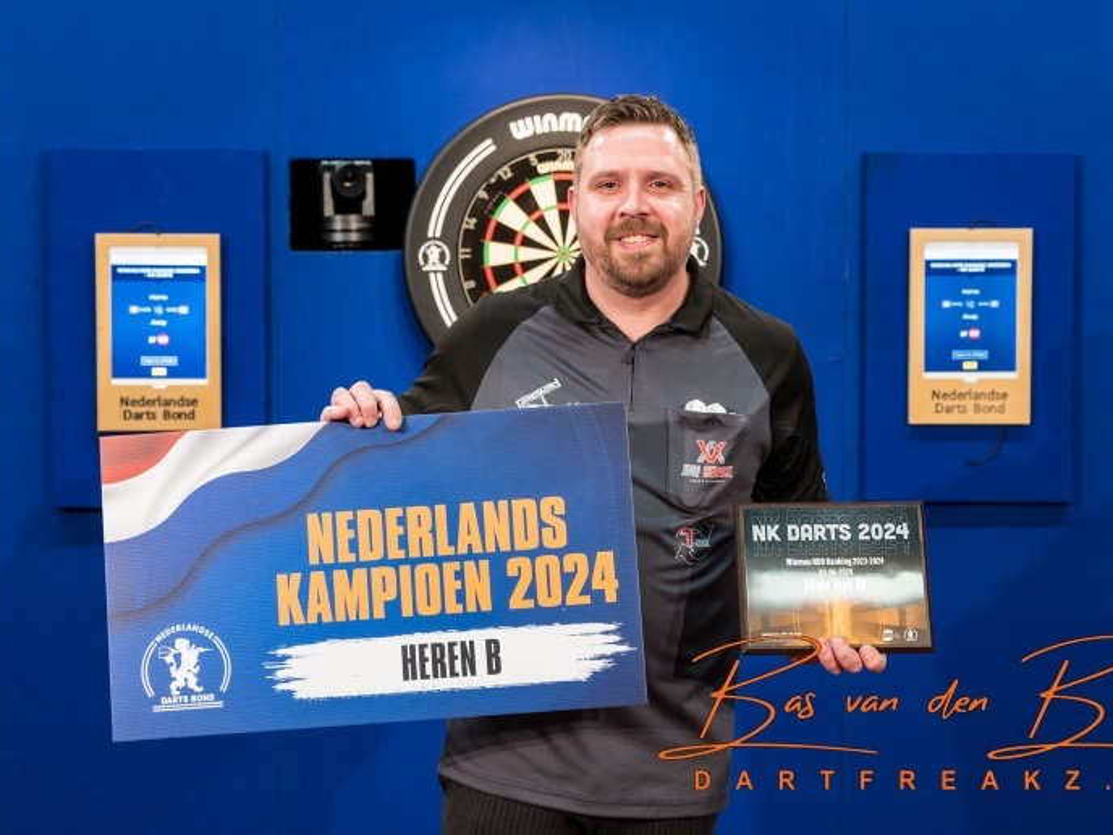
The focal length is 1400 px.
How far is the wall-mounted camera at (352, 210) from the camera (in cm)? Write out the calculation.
Edges: (289, 200), (413, 200)
Physical span ≈ 30.2 cm
Span in the image = 413 − 289 = 124 px
Distance from the camera = focal length × physical span / span in the image = 1400 × 30.2 / 124 = 341.0 cm
